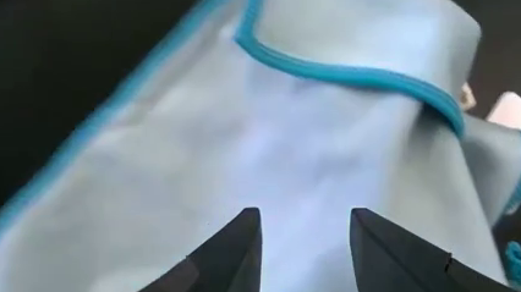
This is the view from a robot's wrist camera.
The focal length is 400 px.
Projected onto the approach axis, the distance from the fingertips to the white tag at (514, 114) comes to 3.4 inches.
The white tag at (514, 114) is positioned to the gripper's right.
